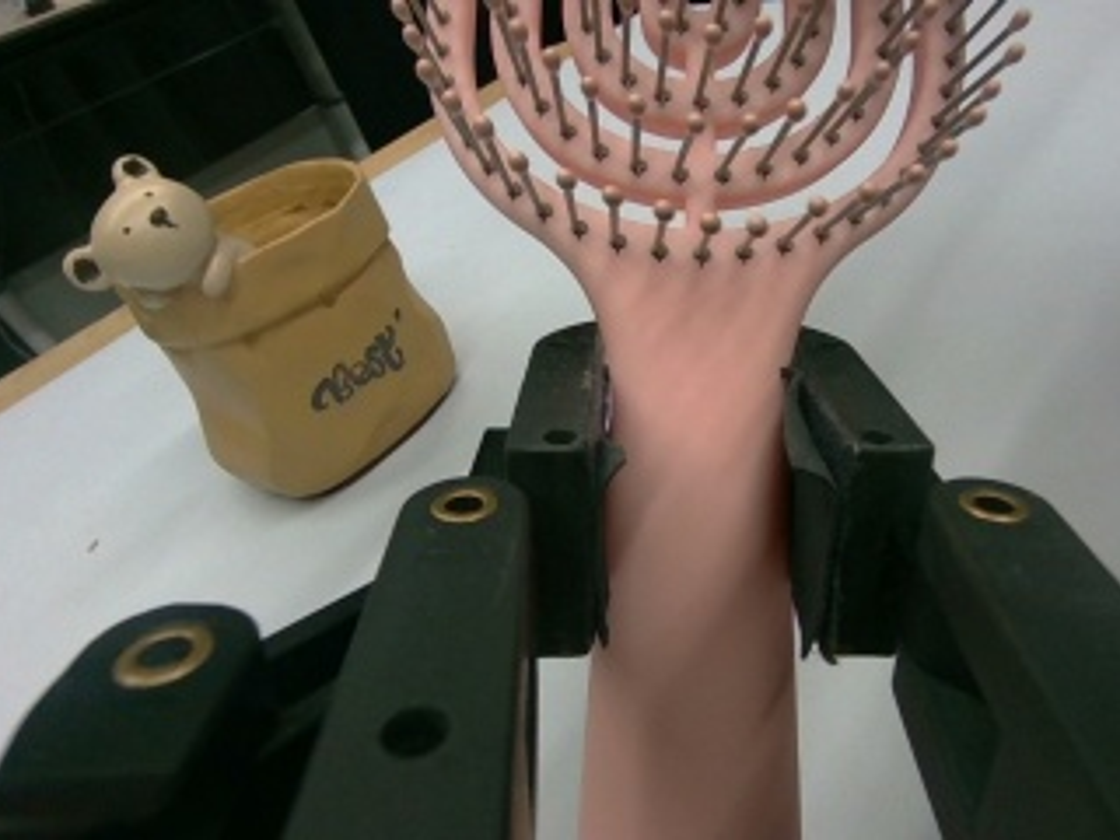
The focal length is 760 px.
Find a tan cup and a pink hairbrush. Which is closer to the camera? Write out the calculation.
Tan cup: at (313, 362), depth: about 21.8 cm
Pink hairbrush: at (677, 113), depth: about 10.0 cm
Depths: 10.0 < 21.8
Answer: pink hairbrush
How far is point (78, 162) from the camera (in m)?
1.438
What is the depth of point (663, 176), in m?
0.101
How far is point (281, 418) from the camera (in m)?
0.220
